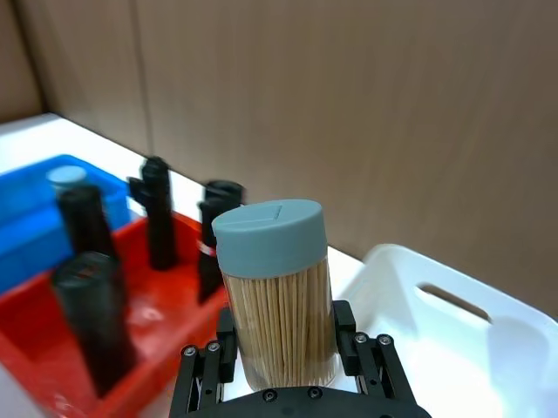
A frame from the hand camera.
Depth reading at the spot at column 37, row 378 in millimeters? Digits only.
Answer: 285
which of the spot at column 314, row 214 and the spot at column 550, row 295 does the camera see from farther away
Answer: spot at column 550, row 295
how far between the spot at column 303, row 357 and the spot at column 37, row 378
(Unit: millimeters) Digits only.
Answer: 272
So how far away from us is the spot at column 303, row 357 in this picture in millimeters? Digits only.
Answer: 136
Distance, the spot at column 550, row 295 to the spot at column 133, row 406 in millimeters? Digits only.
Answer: 479
